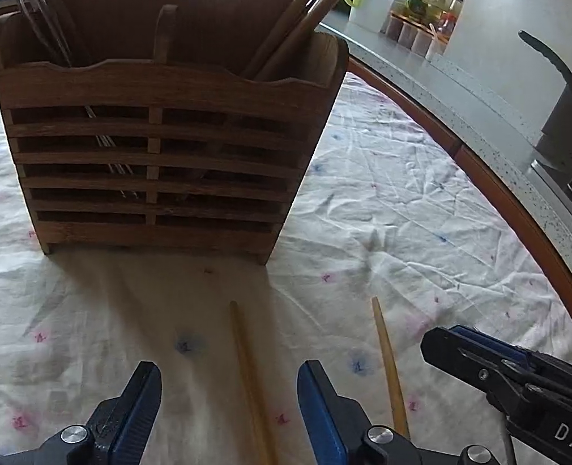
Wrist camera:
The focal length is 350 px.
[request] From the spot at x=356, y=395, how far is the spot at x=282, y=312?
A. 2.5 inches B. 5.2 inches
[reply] A
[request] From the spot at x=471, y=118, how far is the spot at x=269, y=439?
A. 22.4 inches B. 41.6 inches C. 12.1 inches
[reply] A
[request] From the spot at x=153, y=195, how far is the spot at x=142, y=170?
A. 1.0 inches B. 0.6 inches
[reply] B
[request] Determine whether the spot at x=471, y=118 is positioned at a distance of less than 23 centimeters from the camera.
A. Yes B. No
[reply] B
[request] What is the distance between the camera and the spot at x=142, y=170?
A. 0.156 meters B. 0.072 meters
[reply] A
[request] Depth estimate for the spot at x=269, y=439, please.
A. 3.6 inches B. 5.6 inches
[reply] B
